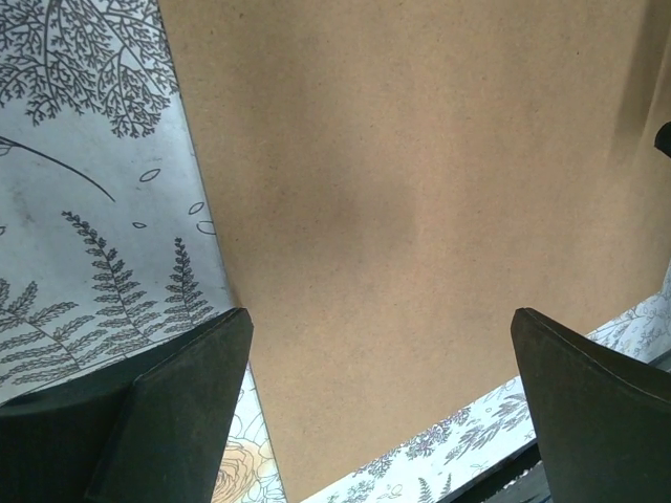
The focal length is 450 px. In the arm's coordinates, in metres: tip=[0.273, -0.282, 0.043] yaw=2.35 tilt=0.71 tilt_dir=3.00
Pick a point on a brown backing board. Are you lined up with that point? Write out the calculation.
Brown backing board: pixel (445, 189)
Going straight down, the gripper lands at: (340, 276)
Offset right in the picture ≈ 0.049 m
Offset up in the picture ≈ 0.026 m
Picture right, in the arm's axes = (cos(yaw), sin(yaw)) = (cos(2.35), sin(2.35)) = (-0.703, 0.711)
Picture up, in the arm's axes = (-sin(yaw), cos(yaw)) = (-0.711, -0.703)
Move = offset right × picture right + offset up × picture up = 0.049 × (-0.703, 0.711) + 0.026 × (-0.711, -0.703) = (-0.053, 0.017) m
Target = tip + move = (0.273, -0.282) + (-0.053, 0.017) = (0.220, -0.265) m
Distance to move = √((-0.053)² + 0.017²) = 0.056 m
Lined up (within 0.02 m)? 0.056 ≥ 0.02, so no
